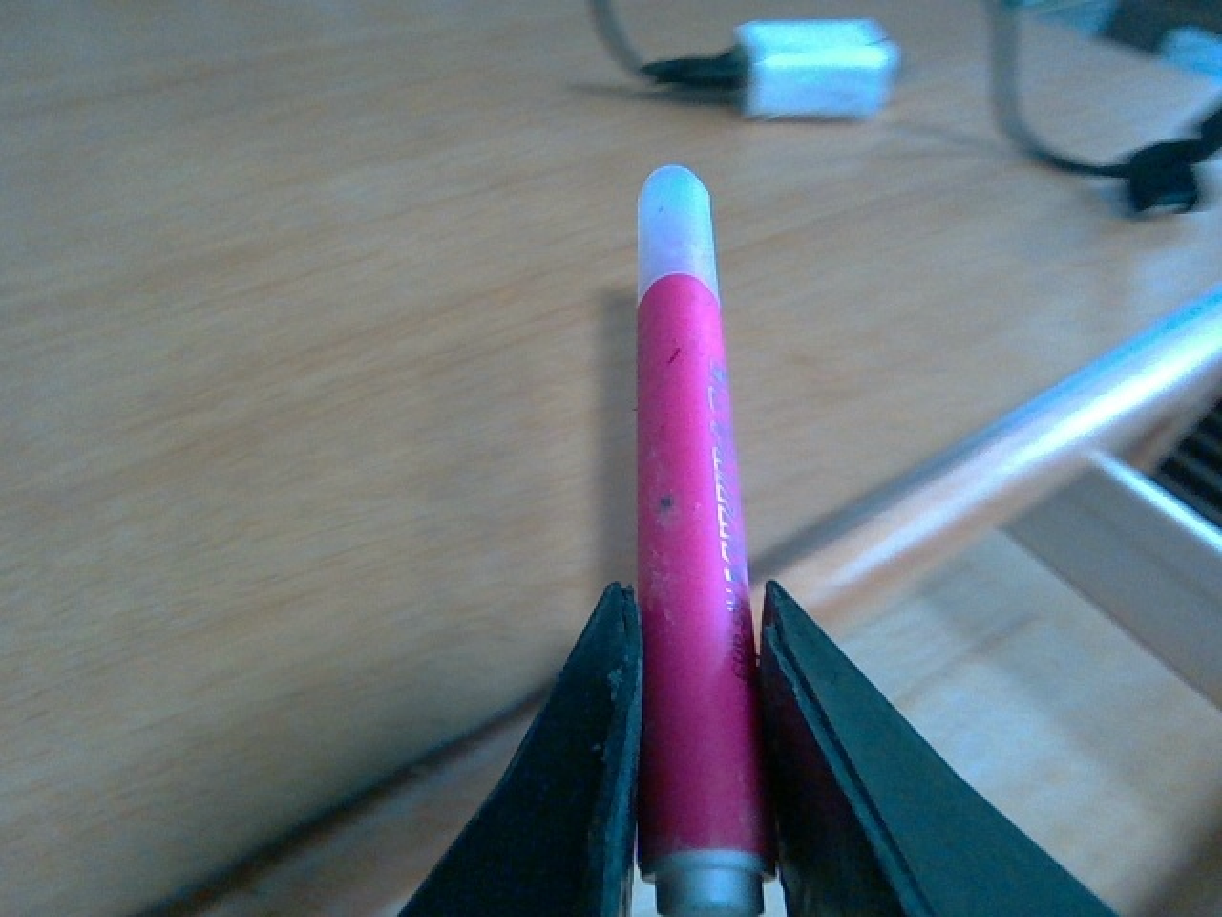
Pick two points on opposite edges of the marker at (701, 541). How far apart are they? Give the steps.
Real span ≈ 1.5 cm
Endpoints: (638, 544), (745, 540)
Span in pixels = √((745 - 638)² + (544 - 540)²) = 107 px
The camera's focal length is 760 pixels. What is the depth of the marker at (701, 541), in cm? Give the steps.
Distance = focal length · real span / span in pixels = 760 · 1.5 / 107 = 10.7 cm
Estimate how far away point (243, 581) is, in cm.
13.7
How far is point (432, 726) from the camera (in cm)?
12.1
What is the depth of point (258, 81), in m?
0.294
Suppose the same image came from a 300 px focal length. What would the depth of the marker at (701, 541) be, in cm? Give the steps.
Distance = focal length · real span / span in pixels = 300 · 1.5 / 107 = 4.2 cm
